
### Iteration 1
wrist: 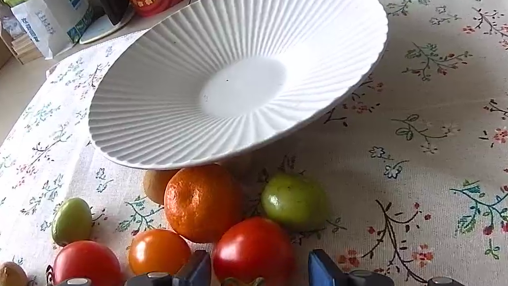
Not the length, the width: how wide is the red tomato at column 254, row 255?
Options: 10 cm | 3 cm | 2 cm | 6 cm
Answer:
3 cm

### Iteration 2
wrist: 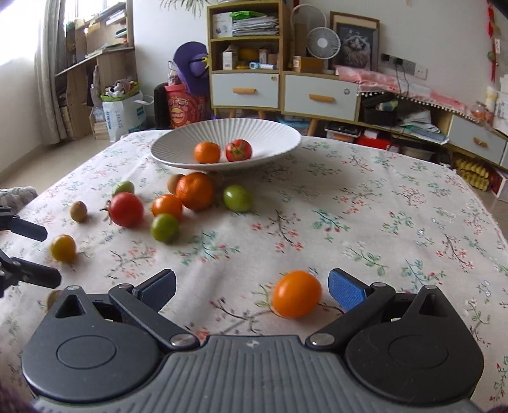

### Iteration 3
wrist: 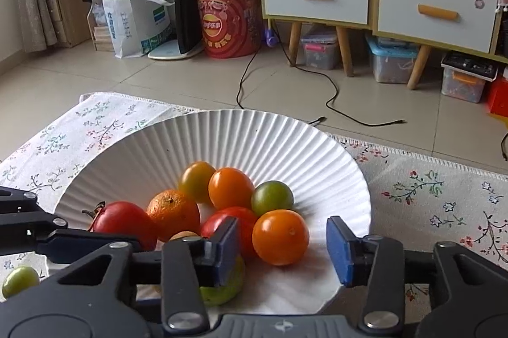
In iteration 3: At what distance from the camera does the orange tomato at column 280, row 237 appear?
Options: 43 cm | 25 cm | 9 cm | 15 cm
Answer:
15 cm
